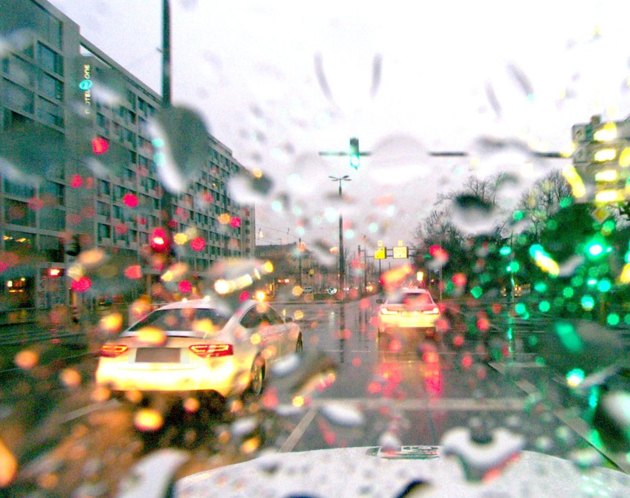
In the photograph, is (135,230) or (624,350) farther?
(135,230)

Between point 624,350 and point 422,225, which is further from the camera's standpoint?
point 422,225

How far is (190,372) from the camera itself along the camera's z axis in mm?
5211

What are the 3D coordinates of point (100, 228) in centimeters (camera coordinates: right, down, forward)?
(-2619, -234, 6303)

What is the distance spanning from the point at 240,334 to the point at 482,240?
55.8 meters

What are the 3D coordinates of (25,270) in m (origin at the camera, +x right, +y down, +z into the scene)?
(-30.00, 2.56, 54.38)

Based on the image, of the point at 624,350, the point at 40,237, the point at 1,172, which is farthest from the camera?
the point at 40,237

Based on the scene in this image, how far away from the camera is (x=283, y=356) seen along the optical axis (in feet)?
24.5

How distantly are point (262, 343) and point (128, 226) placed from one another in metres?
66.9

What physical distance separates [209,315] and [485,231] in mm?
56208

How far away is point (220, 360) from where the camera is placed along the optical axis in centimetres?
538

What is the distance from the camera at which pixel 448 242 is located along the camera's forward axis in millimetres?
54585

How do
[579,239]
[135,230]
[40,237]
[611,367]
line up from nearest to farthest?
[611,367]
[579,239]
[40,237]
[135,230]

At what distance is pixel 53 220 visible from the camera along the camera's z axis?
5866 centimetres

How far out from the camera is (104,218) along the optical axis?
210ft

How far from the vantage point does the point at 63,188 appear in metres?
60.4

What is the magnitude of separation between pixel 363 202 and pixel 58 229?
1472 inches

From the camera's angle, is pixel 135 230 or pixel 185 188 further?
pixel 185 188

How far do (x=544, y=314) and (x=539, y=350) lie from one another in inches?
40.1

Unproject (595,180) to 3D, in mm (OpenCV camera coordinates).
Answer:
(7740, -1888, 11187)

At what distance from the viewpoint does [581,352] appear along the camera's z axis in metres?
9.03

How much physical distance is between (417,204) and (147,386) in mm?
61315

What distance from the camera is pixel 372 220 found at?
213 ft
